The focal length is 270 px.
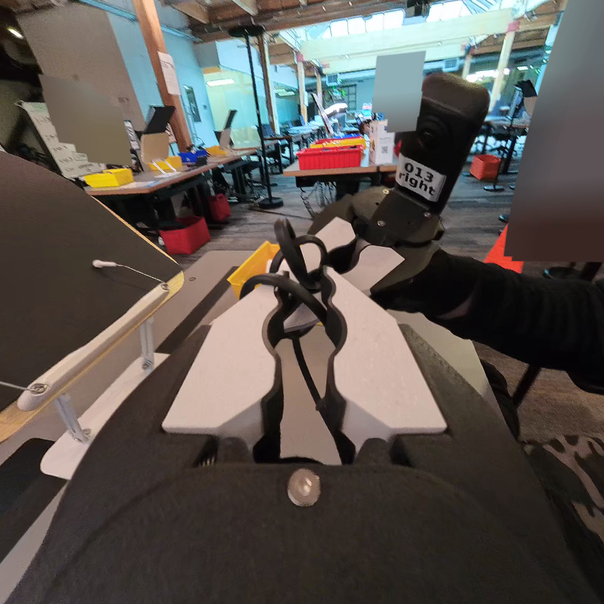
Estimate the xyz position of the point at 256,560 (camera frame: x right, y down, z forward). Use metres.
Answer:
(-0.007, 0.039, 0.042)

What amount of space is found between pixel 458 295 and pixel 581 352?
0.579ft

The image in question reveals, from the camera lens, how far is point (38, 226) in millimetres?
372

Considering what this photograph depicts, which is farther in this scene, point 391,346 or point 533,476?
point 391,346

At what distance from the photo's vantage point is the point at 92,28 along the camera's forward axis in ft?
15.82

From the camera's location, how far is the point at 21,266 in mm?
331

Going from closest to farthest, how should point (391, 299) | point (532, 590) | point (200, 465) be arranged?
point (532, 590) → point (200, 465) → point (391, 299)

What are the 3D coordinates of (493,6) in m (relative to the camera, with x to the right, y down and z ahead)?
(3.537, -5.442, 4.847)

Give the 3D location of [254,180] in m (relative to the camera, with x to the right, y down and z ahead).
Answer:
(-0.832, -2.193, 4.861)

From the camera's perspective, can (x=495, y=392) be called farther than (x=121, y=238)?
Yes

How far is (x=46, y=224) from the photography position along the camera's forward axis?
380mm

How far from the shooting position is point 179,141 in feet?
13.33

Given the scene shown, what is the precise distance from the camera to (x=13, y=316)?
29.9 cm

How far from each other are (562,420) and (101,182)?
326.0 centimetres

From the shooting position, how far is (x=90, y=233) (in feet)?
1.34

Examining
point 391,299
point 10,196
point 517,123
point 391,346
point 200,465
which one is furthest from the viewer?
point 517,123

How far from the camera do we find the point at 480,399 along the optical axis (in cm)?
6.9

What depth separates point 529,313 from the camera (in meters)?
0.30

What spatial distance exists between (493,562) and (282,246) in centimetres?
11.2

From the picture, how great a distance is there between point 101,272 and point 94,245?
49 mm

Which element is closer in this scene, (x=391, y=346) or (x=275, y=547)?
(x=275, y=547)

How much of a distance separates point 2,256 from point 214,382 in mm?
422

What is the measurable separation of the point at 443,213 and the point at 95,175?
11.367ft
